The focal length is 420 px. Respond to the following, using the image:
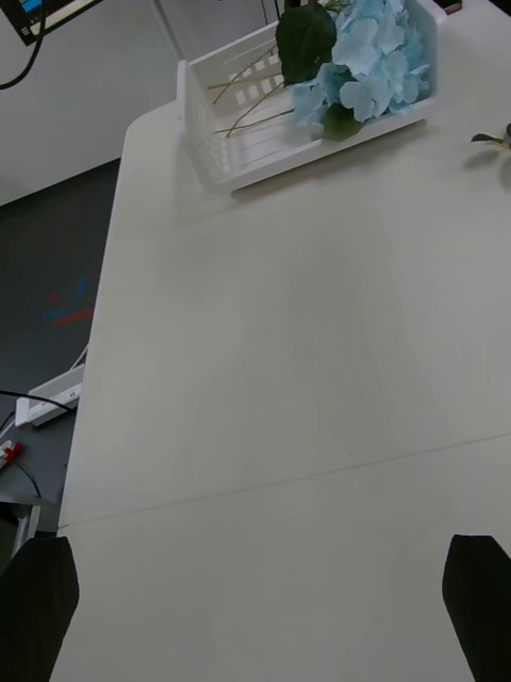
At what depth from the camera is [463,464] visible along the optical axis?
0.342m

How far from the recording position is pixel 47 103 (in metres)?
2.265

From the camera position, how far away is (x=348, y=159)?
23.96 inches

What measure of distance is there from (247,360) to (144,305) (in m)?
0.200

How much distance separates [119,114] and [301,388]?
8.009ft

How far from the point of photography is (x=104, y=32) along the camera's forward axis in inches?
78.37

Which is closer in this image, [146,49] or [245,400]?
[245,400]

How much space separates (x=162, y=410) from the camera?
47.9 cm

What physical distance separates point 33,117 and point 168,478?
2622mm

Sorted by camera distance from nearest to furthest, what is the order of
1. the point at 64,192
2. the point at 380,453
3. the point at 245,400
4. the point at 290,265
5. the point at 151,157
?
1. the point at 380,453
2. the point at 245,400
3. the point at 290,265
4. the point at 151,157
5. the point at 64,192

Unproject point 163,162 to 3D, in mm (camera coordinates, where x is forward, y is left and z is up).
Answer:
(803, 167, 347)

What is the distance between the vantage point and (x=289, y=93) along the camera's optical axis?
0.749m

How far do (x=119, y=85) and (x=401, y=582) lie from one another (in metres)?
2.567

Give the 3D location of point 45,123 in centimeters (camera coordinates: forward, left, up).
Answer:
(235.6, 116.5, 124.8)

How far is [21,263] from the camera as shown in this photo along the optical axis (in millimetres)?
2331

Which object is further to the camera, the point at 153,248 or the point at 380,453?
the point at 153,248

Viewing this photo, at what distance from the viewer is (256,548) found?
0.364m

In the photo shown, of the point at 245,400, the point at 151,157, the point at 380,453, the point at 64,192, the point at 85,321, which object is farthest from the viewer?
the point at 64,192

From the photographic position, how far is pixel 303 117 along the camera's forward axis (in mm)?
623

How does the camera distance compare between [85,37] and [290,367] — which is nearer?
[290,367]

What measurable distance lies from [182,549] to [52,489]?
4.025 ft

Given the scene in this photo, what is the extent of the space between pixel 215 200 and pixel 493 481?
53.9 cm

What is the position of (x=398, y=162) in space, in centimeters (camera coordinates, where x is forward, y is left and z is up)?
(56.8, -20.3, 24.6)
